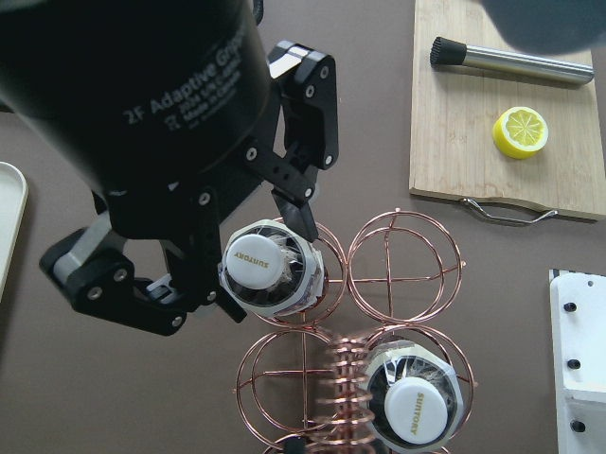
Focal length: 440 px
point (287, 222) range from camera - 25.9 centimeters
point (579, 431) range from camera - 44.4 centimeters
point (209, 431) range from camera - 42.1 centimeters
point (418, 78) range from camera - 54.9 centimeters
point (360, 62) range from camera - 55.6 centimeters
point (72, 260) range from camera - 16.5 centimeters
